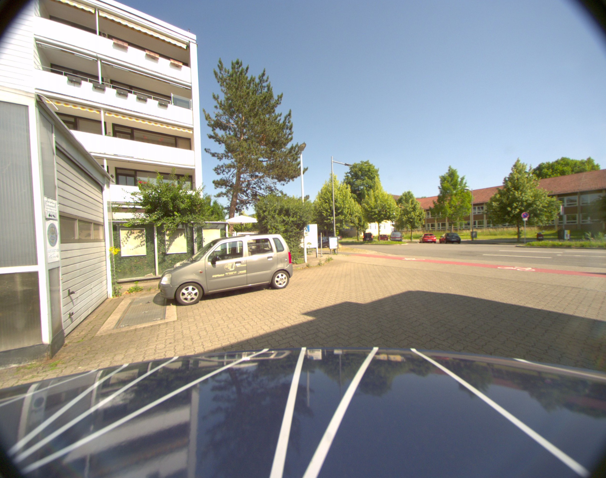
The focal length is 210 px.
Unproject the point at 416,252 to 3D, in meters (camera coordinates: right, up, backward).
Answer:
(10.38, -1.00, -19.75)

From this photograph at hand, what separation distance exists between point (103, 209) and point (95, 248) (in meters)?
1.26

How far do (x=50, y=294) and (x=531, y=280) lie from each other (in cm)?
1212

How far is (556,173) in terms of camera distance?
6471 centimetres

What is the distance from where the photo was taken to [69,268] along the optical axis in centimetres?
378

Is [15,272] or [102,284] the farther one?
[102,284]

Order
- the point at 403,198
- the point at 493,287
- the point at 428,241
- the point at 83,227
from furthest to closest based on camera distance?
the point at 403,198 → the point at 428,241 → the point at 493,287 → the point at 83,227

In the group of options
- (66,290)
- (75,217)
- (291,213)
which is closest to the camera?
(66,290)

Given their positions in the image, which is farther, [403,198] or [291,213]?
[403,198]

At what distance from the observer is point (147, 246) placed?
22.7 feet

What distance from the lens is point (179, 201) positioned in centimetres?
715

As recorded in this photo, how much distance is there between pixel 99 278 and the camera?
217 inches

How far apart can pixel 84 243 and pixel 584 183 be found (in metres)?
76.1

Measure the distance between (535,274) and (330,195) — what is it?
17810mm

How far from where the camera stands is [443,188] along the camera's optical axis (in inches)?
1718

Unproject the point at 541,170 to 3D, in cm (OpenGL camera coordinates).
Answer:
(7618, 2288, -6840)

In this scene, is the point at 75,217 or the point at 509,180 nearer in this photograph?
the point at 75,217

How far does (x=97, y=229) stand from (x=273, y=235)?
5354 millimetres

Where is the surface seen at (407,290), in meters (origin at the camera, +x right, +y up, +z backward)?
(3.03, -1.44, -6.26)

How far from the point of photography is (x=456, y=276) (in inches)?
318

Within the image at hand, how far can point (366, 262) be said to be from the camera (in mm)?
13429

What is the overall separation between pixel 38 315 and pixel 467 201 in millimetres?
51980

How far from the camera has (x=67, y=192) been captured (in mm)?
3824
